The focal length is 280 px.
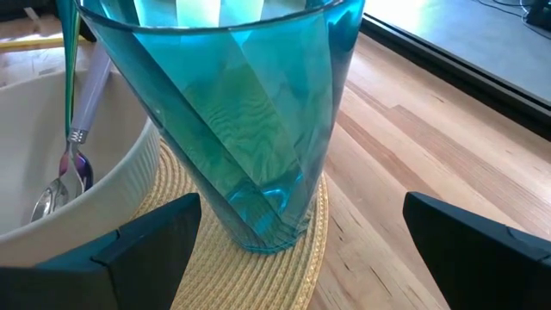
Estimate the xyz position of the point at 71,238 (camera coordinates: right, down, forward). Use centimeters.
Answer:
(-11.0, 4.3, 14.5)

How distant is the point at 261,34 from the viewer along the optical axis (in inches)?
2.58

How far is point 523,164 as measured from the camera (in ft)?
0.728

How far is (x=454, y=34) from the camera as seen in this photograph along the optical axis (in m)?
2.045

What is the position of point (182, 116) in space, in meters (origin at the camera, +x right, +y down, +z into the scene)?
(-0.030, -0.012, 0.085)

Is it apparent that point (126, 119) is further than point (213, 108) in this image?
Yes

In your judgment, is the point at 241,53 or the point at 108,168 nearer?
the point at 241,53

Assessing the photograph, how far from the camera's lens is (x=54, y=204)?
0.617 feet

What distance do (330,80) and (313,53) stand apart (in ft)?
0.049

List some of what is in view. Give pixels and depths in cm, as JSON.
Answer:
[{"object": "spoon", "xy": [59, 186], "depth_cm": 19.4}]

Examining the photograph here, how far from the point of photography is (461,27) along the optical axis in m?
2.108

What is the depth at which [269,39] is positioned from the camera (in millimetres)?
67

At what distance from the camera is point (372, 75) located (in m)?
0.315

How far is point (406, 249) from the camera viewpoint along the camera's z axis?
0.599 ft

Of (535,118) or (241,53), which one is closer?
(241,53)

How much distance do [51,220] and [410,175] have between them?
0.231 metres

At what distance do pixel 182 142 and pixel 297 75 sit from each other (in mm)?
47

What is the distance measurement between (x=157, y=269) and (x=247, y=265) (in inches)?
4.47
